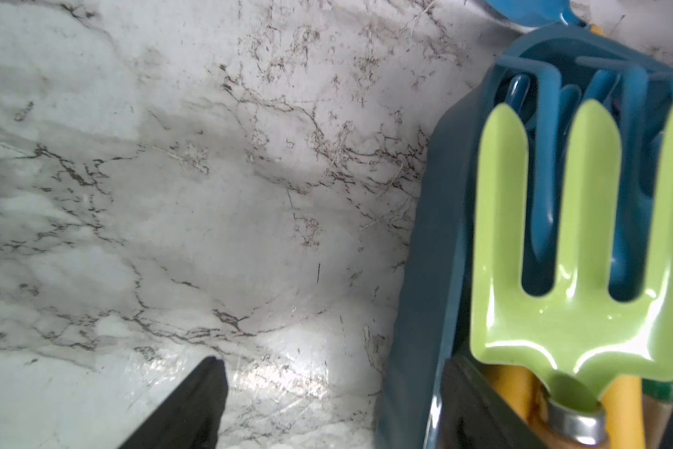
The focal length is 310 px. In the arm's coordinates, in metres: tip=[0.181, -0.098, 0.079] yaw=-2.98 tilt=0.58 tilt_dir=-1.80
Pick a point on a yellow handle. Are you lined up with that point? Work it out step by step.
Yellow handle: at (621, 401)
Where the gripper would land: (295, 304)
Error right in the picture ~ 0.119 m
Error up in the picture ~ -0.026 m
Picture right, in the arm's axes = (cos(yaw), sin(yaw)) = (cos(-2.98), sin(-2.98)) = (-0.987, -0.161)
Picture up, in the arm's axes = (-sin(yaw), cos(yaw)) = (0.161, -0.987)
Move = error right * picture right + error up * picture up = 0.119 * (-0.987, -0.161) + (-0.026) * (0.161, -0.987) = (-0.122, 0.007) m
Goal = tip + move = (0.181, -0.098) + (-0.122, 0.007) = (0.059, -0.091) m
Distance to move = sqrt((-0.122)**2 + 0.007**2) = 0.122 m
Lined up (within 0.02 m)? 0.122 >= 0.02, so no
